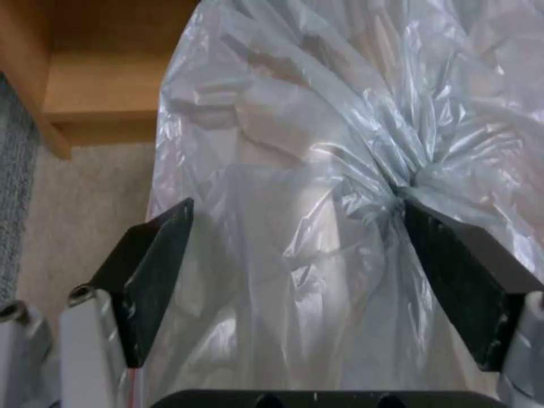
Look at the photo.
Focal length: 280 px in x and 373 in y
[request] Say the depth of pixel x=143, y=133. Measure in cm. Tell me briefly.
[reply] Pixel x=143, y=133 sits 38.5 centimeters from the camera.
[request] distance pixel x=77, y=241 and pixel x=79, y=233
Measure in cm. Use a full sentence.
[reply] The segment joining pixel x=77, y=241 and pixel x=79, y=233 has a length of 0.8 centimeters.
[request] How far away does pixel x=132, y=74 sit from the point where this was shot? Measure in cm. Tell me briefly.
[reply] Along the camera's viewing axis, pixel x=132, y=74 is 35.9 centimeters out.
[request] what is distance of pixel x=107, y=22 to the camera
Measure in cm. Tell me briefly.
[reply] Pixel x=107, y=22 appears at a camera distance of 37.9 centimeters.
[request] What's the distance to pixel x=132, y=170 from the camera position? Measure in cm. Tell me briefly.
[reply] The camera sees pixel x=132, y=170 at a depth of 38.5 centimeters.
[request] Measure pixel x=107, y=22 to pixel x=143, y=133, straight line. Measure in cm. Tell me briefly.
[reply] The estimated distance from pixel x=143, y=133 to pixel x=107, y=22 is 12.2 centimeters.
